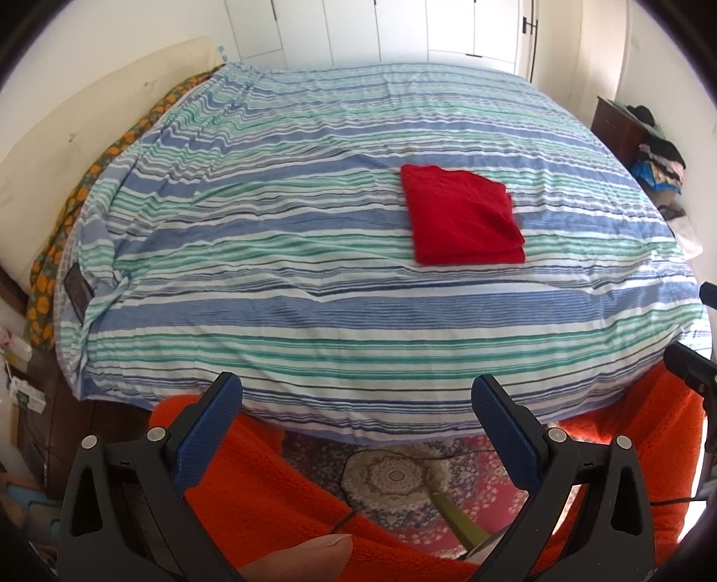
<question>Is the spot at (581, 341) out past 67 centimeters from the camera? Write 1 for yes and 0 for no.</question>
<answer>0</answer>
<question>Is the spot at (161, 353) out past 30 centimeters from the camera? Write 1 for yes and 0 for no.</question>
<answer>1</answer>
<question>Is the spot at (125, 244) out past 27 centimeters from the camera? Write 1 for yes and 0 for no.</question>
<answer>1</answer>
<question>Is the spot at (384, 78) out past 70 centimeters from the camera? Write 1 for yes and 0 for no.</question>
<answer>1</answer>
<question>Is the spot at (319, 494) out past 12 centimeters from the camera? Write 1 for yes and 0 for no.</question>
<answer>1</answer>
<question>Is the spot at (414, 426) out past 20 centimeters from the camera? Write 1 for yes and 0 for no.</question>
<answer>1</answer>
